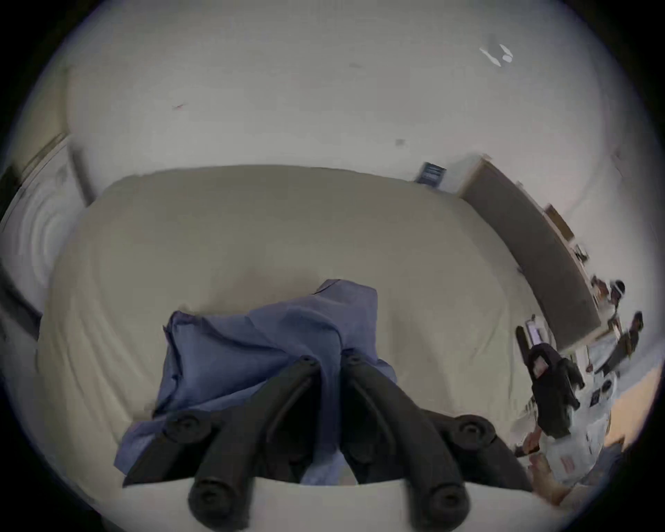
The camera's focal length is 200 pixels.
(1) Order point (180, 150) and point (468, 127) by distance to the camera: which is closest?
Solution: point (180, 150)
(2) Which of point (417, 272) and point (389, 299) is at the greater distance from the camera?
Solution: point (417, 272)
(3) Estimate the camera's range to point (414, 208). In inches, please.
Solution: 29.0
